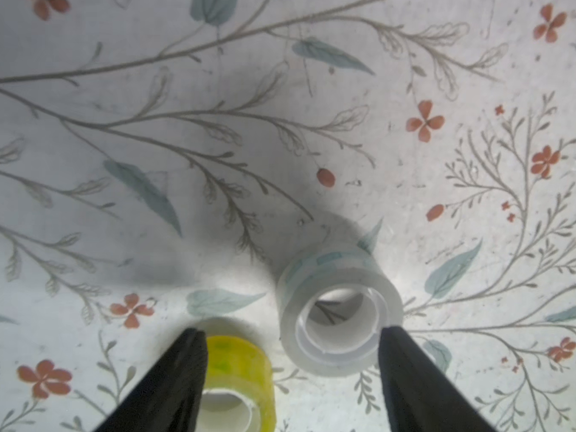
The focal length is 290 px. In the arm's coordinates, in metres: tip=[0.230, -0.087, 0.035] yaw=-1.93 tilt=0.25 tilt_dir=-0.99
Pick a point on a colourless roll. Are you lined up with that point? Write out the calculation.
Colourless roll: at (330, 328)
Spot straight below the gripper: (286, 325)
Offset right in the picture ≈ 0.021 m
Offset up in the picture ≈ -0.017 m
Picture right, in the arm's axes = (cos(yaw), sin(yaw)) = (cos(-1.93), sin(-1.93)) = (-0.352, -0.936)
Picture up, in the arm's axes = (-sin(yaw), cos(yaw)) = (0.936, -0.352)
Move = offset right · picture right + offset up · picture up = 0.021 · (-0.352, -0.936) + (-0.017) · (0.936, -0.352) = (-0.023, -0.014) m
Goal = tip + move = (0.230, -0.087) + (-0.023, -0.014) = (0.207, -0.101) m
Length of the move = √((-0.023)² + (-0.014)²) = 0.027 m
Lined up (within 0.02 m)? 0.027 ≥ 0.02, so no
